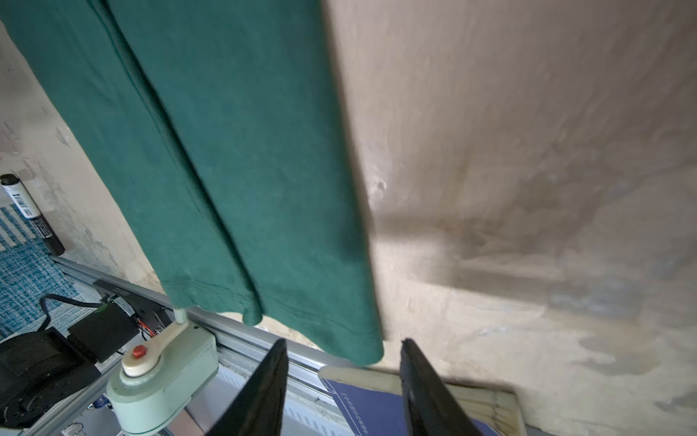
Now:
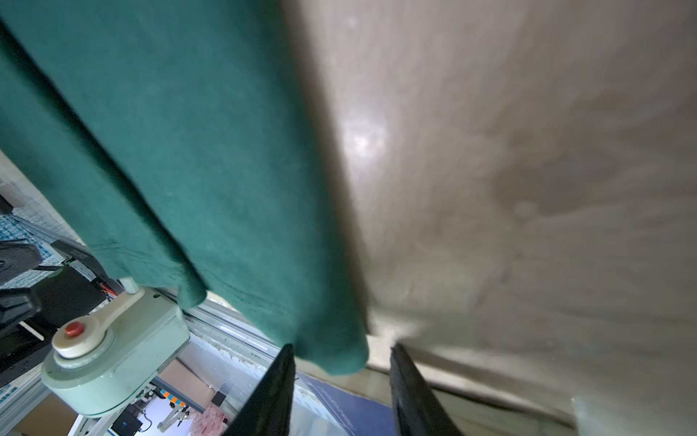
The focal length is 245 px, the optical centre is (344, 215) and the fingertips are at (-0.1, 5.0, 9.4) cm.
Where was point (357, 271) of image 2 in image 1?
[378, 292]
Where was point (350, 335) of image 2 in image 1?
[373, 333]
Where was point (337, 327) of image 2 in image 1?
[366, 328]
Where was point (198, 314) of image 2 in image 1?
[231, 343]
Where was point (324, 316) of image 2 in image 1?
[356, 323]
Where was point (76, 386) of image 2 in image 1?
[132, 402]
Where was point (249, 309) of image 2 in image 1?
[302, 322]
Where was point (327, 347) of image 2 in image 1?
[357, 344]
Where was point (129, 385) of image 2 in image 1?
[170, 407]
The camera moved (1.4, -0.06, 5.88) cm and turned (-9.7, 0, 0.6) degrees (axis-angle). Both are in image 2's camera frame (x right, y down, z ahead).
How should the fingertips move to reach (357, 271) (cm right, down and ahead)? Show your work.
In image 1: (378, 292)
Lens distortion: small, but non-square pixels can throw off triangulation
Depth ≈ 7.8 cm
Right of the camera = (x - centre x) * depth / focal length = (357 - 344) * 7.8 / 245 = 0.4 cm
Down from the camera = (y - centre y) * depth / focal length = (271 - 215) * 7.8 / 245 = 1.8 cm
From the fingertips = (right, down, depth) - fingertips = (0.4, 1.8, 7.8) - (-0.1, 5.0, 9.4) = (0.5, -3.2, -1.6) cm
Between the fingers? no
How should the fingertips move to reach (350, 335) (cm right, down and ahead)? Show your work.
In image 1: (373, 333)
Lens distortion: small
Without the rotation = (373, 333) rotated by (9.7, 0, -0.6) degrees = (372, 285)
Disparity in y = 285 - 335 = -50 px
Pixels from centre = 285 - 215 = 70 px
Depth = (focal length * move down - pixels from centre * move ahead) / disparity = (245 * (-0.06) - 70 * 5.88) / (-50) = (-14.7 - 411.6) / (-50) = -426.3 / (-50) = 8.5 cm
Right of the camera ≈ 0.2 cm
Down from the camera ≈ 3.9 cm
From the fingertips = (right, down, depth) - fingertips = (0.2, 3.9, 8.5) - (-0.1, 5.0, 9.4) = (0.3, -1.1, -0.9) cm
Between the fingers? maybe
